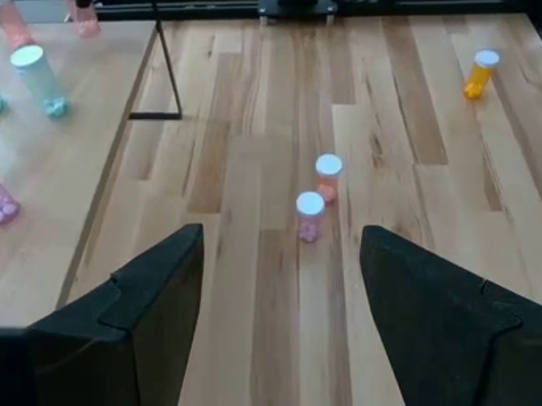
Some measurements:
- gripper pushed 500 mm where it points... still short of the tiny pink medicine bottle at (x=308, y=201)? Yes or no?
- No.
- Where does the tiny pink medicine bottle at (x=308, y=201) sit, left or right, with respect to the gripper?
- Right.
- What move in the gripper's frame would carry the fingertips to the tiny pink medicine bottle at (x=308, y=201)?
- Right 44 mm, down 113 mm and forward 281 mm.
